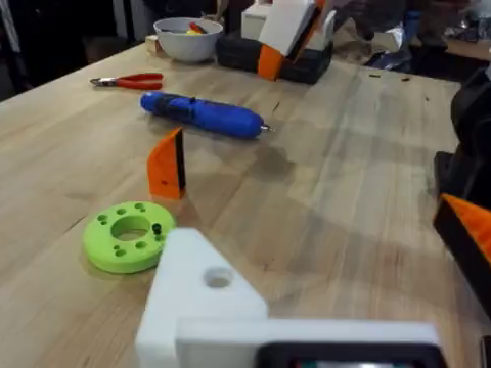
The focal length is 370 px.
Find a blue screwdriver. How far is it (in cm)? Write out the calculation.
Position in the image: (202, 113)
Endpoints: (140, 101), (267, 128)
Size in pixels = sqrt((267 - 140)^2 + (128 - 101)^2) = 130 px
Real size ≈ 21.5 cm
Distance = focal length * real size / size in pixels = 370 * 21.5 / 130 = 61.2 cm
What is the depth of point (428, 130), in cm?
65.1
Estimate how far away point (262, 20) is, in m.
0.798
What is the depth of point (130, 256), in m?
0.347
